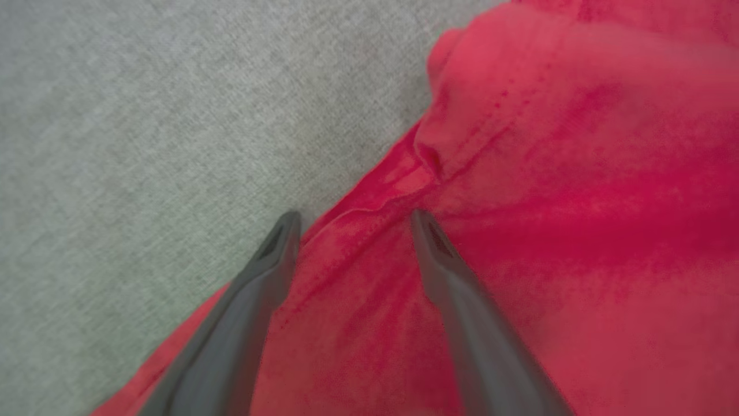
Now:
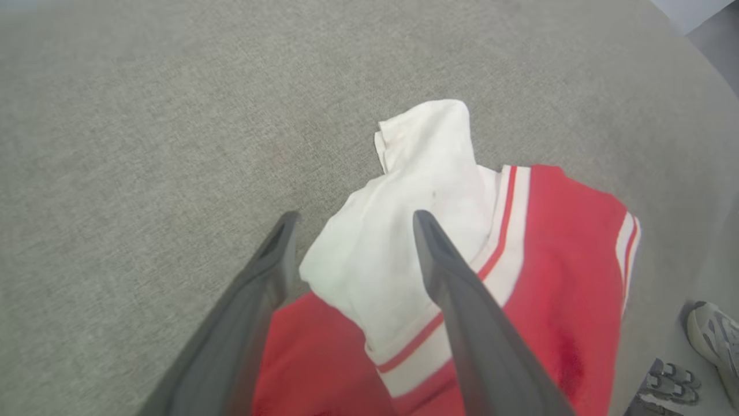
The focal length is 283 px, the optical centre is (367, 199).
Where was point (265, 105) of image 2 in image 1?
out of view
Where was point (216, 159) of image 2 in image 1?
[269, 75]
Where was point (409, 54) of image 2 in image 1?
out of view
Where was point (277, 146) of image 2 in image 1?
[370, 40]
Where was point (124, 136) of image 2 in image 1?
[113, 47]
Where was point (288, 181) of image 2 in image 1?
[397, 109]
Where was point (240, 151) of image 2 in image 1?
[307, 56]
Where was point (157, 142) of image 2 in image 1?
[166, 51]
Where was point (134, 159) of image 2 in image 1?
[138, 88]
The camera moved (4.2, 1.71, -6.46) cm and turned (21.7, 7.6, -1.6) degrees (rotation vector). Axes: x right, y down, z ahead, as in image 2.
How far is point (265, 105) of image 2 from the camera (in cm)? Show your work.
Match in image 1: out of view, so can't triangulate
Estimated depth ≈ 17.6 cm
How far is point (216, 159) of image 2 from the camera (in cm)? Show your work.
Match in image 1: (269, 75)
Lens distortion: small
Without the rotation = (269, 75) rotated by (-21.7, -7.6, 1.6) degrees = (237, 183)
Parallax in y = 183 - 159 = 24 px
Pixels from centre = 183 - 199 = -16 px
Depth = (focal length * move down - pixels from centre * move ahead) / parallax = (283 * 1.71 - (-16) * (-6.46)) / 24 = (483.93 - 103.36) / 24 = 380.57 / 24 = 15.9 cm
